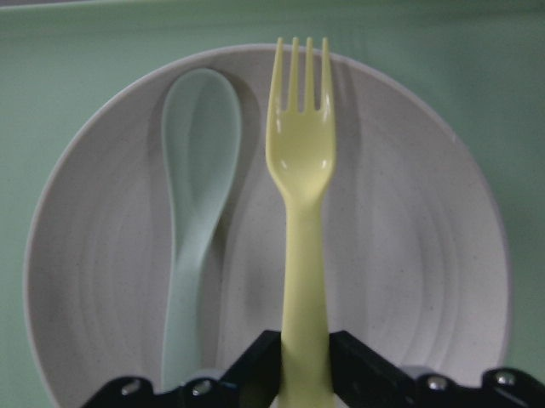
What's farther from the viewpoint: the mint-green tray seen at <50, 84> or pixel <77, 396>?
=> The mint-green tray seen at <50, 84>.
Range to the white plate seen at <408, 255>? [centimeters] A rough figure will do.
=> Around 18 cm.
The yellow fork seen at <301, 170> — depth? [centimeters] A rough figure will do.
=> Around 16 cm.
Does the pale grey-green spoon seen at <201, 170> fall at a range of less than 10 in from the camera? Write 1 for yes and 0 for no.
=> 1
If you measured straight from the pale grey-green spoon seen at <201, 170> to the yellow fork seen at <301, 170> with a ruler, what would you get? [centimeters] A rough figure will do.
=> Around 5 cm.
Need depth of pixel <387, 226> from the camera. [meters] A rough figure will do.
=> Around 0.18 m.
